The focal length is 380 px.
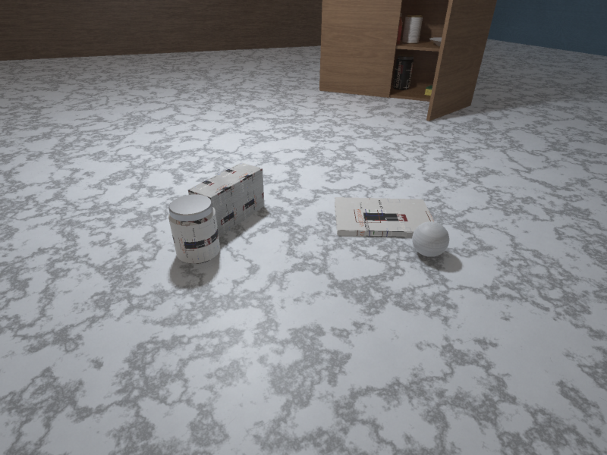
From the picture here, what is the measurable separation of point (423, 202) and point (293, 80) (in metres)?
1.420

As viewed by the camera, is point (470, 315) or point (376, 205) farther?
point (376, 205)

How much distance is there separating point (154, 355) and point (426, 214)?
0.606 m

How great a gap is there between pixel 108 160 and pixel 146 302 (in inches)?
25.89

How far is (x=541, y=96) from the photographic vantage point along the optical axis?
180.4 cm

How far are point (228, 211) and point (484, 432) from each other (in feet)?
1.841

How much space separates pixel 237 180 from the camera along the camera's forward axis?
0.769 meters

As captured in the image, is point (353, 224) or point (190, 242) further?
point (353, 224)

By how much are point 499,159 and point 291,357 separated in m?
0.945

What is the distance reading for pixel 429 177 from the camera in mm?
1018

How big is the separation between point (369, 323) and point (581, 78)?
2.438 metres

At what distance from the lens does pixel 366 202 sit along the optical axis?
869 millimetres

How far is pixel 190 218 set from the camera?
25.02 inches

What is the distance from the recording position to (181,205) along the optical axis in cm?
65.6

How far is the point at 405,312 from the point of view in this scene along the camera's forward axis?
59.4cm

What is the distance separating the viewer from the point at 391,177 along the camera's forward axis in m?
1.015

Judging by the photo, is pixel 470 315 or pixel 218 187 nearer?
pixel 470 315

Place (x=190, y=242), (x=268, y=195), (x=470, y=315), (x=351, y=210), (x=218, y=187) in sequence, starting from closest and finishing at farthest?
(x=470, y=315) → (x=190, y=242) → (x=218, y=187) → (x=351, y=210) → (x=268, y=195)

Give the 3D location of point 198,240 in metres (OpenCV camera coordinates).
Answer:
(-0.185, 0.022, 0.659)

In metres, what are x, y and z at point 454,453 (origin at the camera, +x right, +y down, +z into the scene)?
(0.167, 0.250, 0.416)

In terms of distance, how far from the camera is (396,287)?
2.117ft

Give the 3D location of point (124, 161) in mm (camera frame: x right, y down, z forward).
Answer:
(-519, -190, 1084)

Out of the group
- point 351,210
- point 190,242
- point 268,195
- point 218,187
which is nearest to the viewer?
point 190,242
